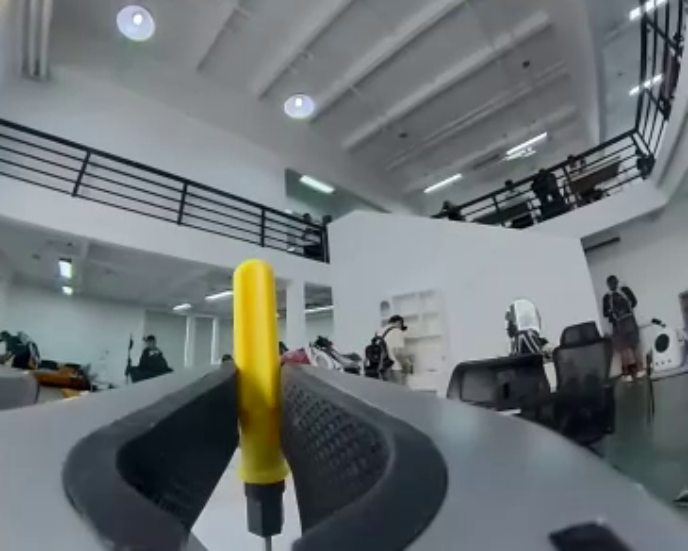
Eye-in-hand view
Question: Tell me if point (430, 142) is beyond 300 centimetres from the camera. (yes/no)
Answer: Yes.

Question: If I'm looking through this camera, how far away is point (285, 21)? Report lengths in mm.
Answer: About 3467 millimetres.

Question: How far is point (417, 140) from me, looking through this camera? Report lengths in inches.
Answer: About 261.7 inches.

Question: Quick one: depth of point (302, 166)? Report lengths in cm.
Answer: About 560.4 centimetres.

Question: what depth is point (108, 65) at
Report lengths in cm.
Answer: About 269.3 centimetres.

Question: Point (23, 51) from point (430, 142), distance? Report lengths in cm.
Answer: About 809.8 centimetres.

